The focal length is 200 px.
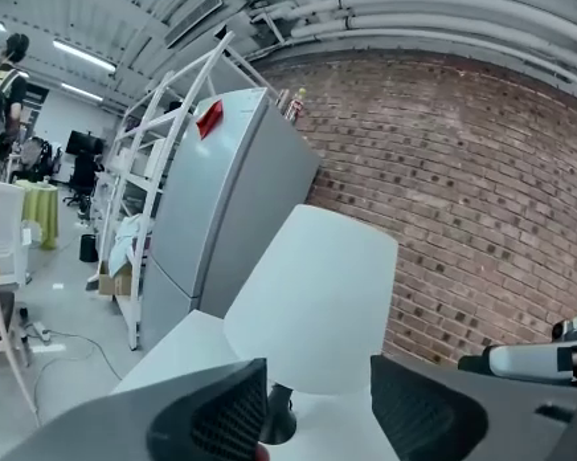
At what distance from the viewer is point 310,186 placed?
4.141 feet

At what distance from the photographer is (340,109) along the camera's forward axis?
1250 mm

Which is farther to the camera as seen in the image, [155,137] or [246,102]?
[155,137]

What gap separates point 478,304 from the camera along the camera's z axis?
2.085 ft

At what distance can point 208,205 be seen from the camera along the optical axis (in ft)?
2.461

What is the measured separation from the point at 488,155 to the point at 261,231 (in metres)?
1.238

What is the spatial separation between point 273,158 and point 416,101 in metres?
0.942

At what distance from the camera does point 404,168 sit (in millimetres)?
957

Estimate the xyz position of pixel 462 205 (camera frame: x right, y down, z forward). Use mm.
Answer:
(831, -149, 761)

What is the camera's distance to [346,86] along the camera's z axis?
126.7cm

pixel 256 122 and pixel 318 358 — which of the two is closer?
pixel 318 358

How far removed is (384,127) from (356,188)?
1.377ft

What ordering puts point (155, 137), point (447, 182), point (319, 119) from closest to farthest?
1. point (447, 182)
2. point (319, 119)
3. point (155, 137)

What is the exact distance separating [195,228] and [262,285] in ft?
2.181

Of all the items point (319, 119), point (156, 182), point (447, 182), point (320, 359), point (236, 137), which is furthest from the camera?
point (319, 119)

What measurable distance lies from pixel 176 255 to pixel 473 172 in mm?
1460

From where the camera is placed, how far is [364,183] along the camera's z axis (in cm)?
106.8

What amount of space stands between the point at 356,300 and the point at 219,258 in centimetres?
73.1

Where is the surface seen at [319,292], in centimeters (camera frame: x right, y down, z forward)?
(2.9, 5.9, 18.3)

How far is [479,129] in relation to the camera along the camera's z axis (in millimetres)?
751

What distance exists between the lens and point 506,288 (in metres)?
0.573

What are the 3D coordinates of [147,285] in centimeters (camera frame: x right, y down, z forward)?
(-79.8, 28.0, 100.3)

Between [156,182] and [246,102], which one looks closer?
[246,102]
